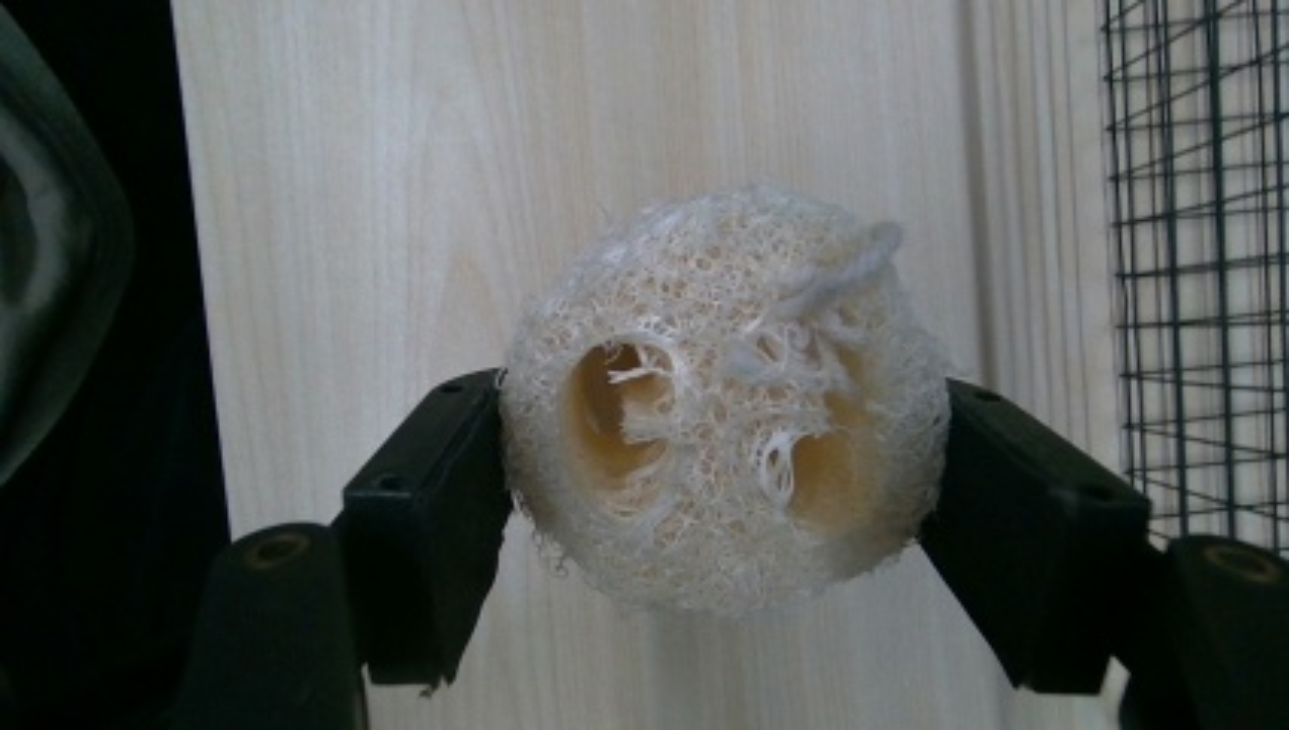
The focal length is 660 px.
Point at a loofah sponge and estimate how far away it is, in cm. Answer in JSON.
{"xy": [728, 399], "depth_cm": 7.3}
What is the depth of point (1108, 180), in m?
0.178
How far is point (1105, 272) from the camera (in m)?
0.179
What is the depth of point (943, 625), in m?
0.182
